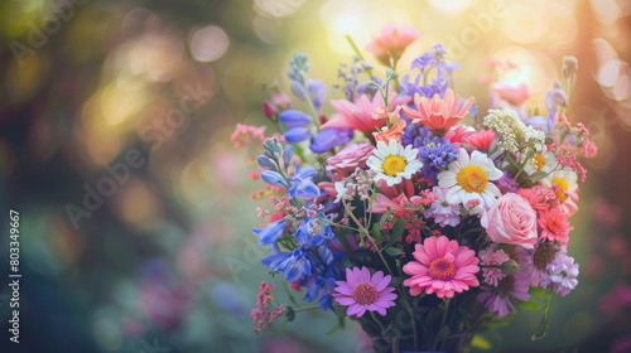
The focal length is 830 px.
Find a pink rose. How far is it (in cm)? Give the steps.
Position in the image: (511, 221)
Edges: (491, 207), (536, 238)
Size in pixels = √((536 - 491)² + (238 - 207)²) = 55 px
Physical size ≈ 4.7 cm
Depth = focal length · physical size / size in pixels = 830 · 4.7 / 55 = 70.9 cm
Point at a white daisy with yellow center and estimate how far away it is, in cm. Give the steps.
Position in the image: (471, 179)
Edges: (438, 177), (501, 177)
Size in pixels = 501 - 438 = 63 px
Physical size ≈ 5.5 cm
Depth = focal length · physical size / size in pixels = 830 · 5.5 / 63 = 72.5 cm
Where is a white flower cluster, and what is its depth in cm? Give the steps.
Position in the image: (515, 134)
Edges: (489, 111), (540, 153)
Size in pixels = √((540 - 489)² + (153 - 111)²) = 66 px
Physical size ≈ 5.9 cm
Depth = focal length · physical size / size in pixels = 830 · 5.9 / 66 = 74.2 cm
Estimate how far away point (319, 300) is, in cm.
79.6
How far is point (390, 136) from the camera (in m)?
0.729
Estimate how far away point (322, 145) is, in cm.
81.5
